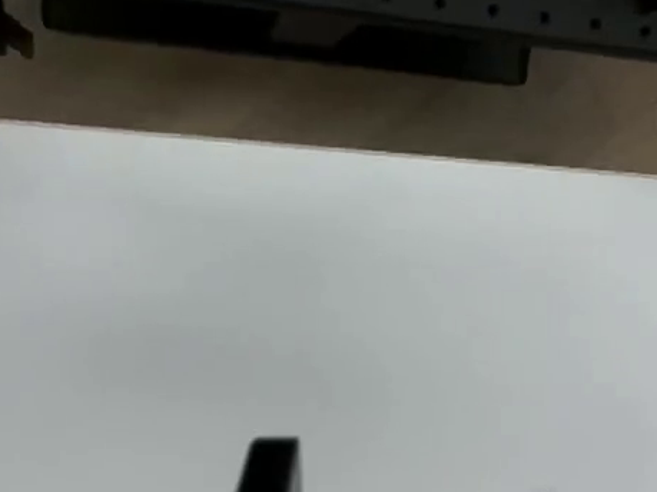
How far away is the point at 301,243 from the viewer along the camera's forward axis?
25.57 inches

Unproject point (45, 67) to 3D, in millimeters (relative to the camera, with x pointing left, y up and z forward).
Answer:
(347, 216, 1350)

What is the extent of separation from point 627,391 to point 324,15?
1.026 ft

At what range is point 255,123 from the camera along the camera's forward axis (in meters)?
1.384

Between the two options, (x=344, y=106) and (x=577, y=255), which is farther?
(x=344, y=106)

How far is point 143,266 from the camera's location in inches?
25.20

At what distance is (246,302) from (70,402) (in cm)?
12.3

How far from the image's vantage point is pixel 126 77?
4.468ft

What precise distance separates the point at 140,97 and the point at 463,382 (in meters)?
0.813

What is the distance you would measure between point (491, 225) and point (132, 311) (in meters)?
0.228

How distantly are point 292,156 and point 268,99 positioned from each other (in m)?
0.754

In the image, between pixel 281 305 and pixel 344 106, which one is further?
pixel 344 106

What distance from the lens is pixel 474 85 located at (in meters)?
1.408

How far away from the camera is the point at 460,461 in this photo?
674 mm

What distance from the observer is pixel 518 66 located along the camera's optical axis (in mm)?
1304

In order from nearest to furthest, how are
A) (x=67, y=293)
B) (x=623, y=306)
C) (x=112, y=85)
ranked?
(x=67, y=293)
(x=623, y=306)
(x=112, y=85)

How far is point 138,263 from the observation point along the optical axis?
0.639m

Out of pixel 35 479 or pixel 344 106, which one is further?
pixel 344 106

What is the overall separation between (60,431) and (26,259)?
0.106m

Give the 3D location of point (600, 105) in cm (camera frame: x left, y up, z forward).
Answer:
(-37.0, 19.0, 143.3)

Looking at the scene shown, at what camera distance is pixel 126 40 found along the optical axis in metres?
1.308

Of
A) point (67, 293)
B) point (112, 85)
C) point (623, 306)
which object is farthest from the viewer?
point (112, 85)

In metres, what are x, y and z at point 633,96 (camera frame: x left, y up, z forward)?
(-0.416, 0.203, 1.437)
